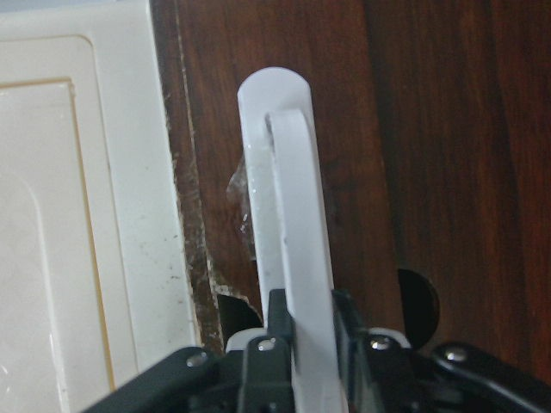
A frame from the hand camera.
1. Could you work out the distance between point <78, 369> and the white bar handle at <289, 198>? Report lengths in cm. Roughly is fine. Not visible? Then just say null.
~13 cm
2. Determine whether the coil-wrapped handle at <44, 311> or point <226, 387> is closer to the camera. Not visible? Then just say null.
null
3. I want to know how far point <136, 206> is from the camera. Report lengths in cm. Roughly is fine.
~18 cm
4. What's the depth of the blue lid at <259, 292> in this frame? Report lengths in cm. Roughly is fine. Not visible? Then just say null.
null
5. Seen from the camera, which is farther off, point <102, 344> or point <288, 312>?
Point <102, 344>
